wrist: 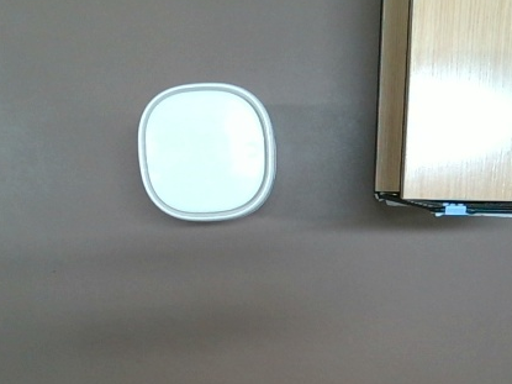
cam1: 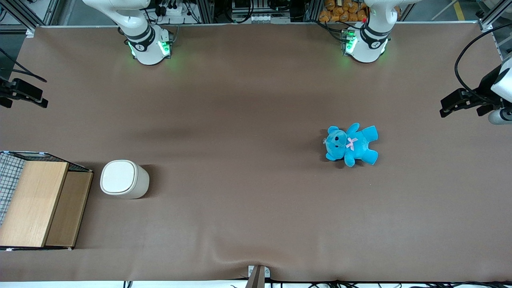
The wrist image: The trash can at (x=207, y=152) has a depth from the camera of 0.46 meters.
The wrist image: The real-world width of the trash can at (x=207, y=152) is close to 0.13 meters.
